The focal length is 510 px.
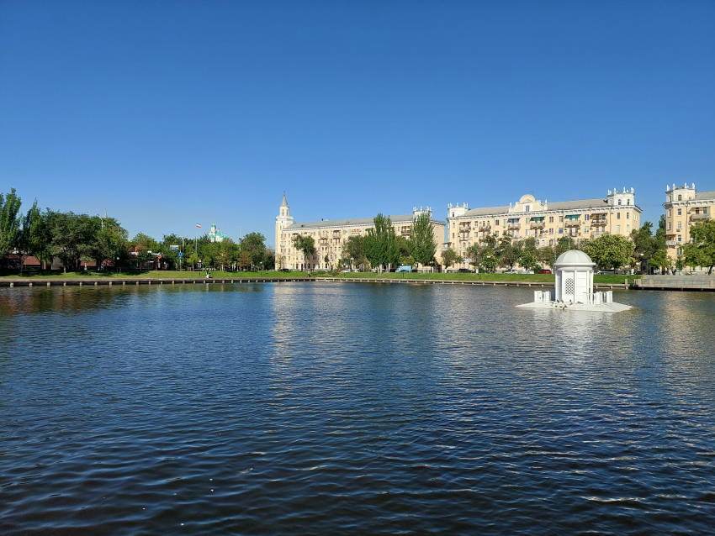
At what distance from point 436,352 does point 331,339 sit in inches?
275

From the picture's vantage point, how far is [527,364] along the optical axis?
22844mm

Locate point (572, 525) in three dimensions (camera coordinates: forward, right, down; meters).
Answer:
(8.92, 3.79, 4.55)

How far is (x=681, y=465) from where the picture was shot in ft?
37.9

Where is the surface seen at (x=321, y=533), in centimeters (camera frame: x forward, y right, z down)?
(859, -61, 452)

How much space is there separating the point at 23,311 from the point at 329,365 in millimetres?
36751

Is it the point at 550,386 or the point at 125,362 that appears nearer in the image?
the point at 550,386

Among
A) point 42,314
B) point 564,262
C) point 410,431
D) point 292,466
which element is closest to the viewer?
point 292,466

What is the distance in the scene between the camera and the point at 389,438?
13.1m

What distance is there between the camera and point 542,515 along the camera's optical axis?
9.24 meters

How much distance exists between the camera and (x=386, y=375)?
20234 mm

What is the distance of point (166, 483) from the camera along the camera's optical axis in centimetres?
1034

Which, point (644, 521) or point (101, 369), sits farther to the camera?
point (101, 369)

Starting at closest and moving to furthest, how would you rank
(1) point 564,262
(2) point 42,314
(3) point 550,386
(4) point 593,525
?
1. (4) point 593,525
2. (3) point 550,386
3. (2) point 42,314
4. (1) point 564,262

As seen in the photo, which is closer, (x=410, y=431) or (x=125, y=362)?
(x=410, y=431)

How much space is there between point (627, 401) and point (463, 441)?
24.3ft

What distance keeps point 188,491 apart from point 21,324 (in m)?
32.4

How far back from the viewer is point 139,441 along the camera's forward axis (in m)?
12.7

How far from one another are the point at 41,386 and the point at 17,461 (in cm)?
749

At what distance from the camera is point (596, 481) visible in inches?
420

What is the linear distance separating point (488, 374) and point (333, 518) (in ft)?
42.2

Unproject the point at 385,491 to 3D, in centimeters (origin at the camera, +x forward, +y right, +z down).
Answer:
(1007, 56, 446)

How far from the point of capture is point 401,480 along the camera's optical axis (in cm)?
1061
